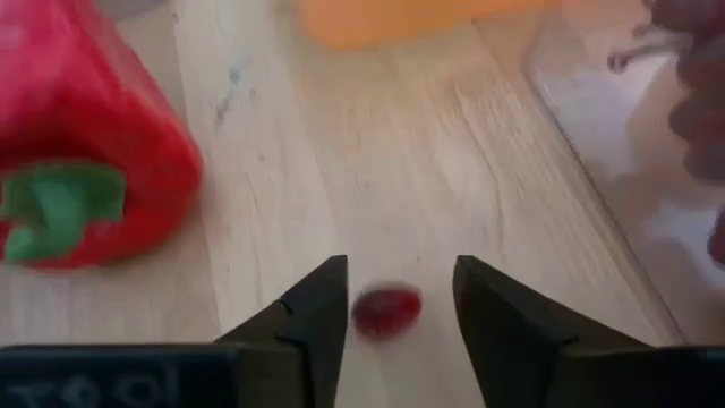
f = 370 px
Relative to the gripper, is the red bell pepper on the left? Return a boolean.
True
Estimate depth: the red bell pepper. In meters, please.
0.086 m
camera view, up or down, to get the fingers pointed at the small red grape
Down
how far is the small red grape off the gripper centerline, left or right? In meters, please.
Left by 0.004 m
In the wrist cam view, is the red bell pepper up or down from where the gripper points, and by how much? In meters, please.
Up by 0.041 m
